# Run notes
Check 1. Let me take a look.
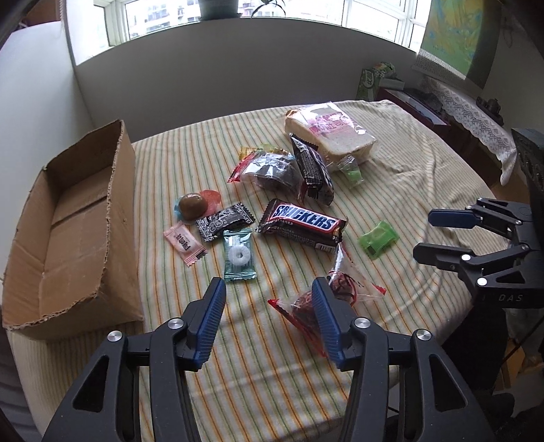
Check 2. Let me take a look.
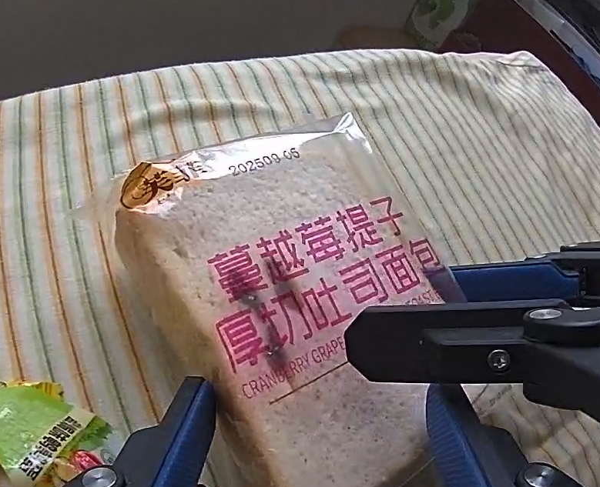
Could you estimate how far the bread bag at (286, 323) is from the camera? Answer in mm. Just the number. 121
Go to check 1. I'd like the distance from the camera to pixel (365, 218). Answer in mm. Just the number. 203
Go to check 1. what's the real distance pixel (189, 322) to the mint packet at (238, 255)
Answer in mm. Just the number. 95
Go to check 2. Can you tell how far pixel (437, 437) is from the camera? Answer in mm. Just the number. 97
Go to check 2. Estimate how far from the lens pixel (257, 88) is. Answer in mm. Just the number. 220
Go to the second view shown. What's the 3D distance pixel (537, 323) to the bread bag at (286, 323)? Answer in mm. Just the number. 62
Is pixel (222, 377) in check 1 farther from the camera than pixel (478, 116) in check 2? No.
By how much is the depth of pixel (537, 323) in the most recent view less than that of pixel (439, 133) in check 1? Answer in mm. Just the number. 513
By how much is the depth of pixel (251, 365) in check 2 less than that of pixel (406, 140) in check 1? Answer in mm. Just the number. 202
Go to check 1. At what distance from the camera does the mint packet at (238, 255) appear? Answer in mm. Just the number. 168
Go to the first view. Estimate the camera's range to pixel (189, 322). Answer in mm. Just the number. 74
